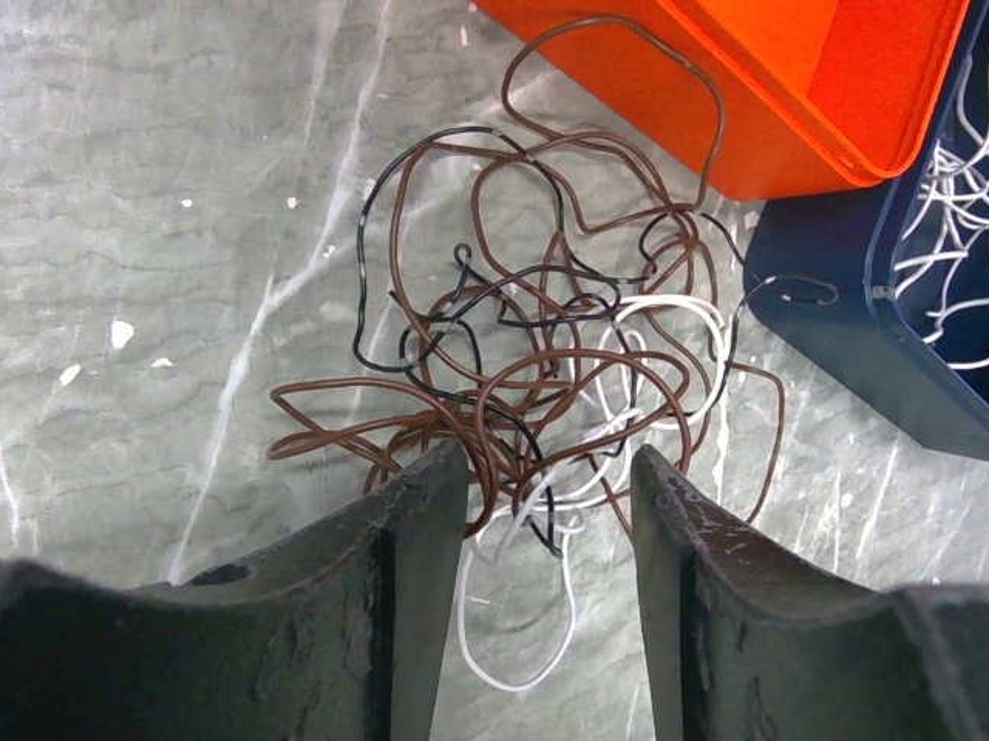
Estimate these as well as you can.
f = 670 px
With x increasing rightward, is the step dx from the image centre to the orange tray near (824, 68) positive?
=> yes
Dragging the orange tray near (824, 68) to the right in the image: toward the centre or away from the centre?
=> away from the centre
